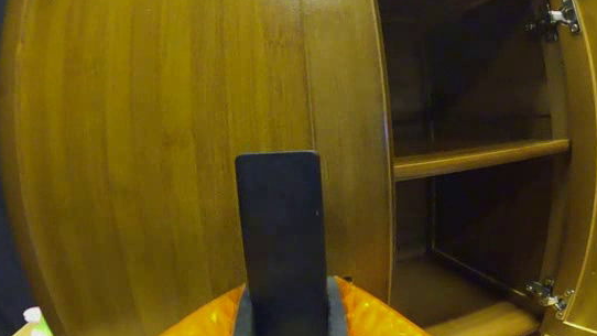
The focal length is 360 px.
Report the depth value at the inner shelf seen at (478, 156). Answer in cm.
Around 28.2 cm
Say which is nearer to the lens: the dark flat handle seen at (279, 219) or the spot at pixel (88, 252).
The dark flat handle seen at (279, 219)
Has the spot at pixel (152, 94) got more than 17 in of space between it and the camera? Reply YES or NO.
NO
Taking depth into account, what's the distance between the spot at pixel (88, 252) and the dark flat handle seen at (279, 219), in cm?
Around 16.1 cm
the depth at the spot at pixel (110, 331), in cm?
Around 21.3 cm
